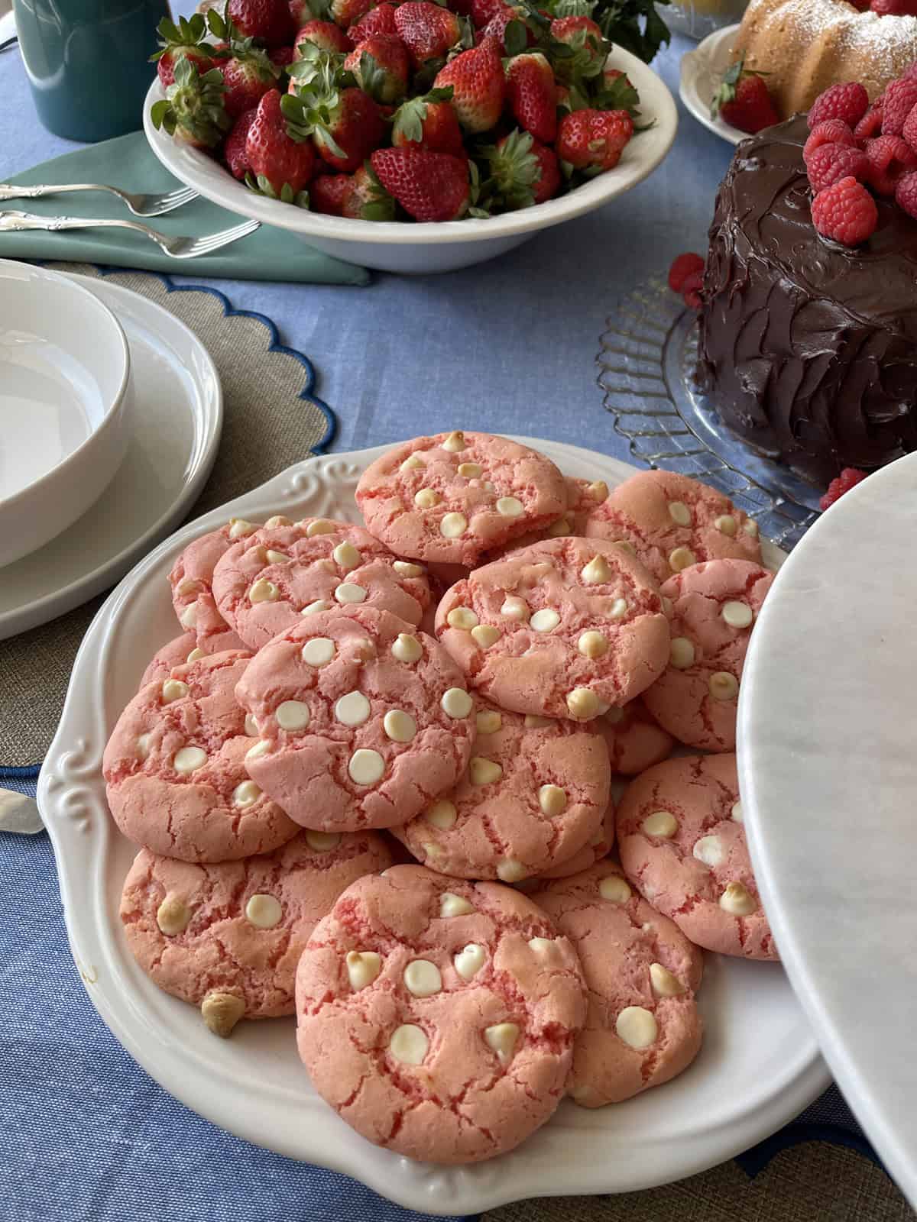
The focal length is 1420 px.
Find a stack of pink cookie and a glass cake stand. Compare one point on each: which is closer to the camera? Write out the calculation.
Stack of pink cookie: pixel (452, 787), depth ≈ 46.4 cm
Glass cake stand: pixel (690, 415), depth ≈ 63.7 cm
Comparison: 46.4 < 63.7
Closer: stack of pink cookie
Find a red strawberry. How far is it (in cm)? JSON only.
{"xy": [277, 153], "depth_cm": 65.4}
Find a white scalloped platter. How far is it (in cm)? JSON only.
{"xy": [264, 1055], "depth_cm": 43.5}
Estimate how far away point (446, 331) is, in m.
0.706
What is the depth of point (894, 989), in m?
0.324
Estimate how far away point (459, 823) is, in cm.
45.9
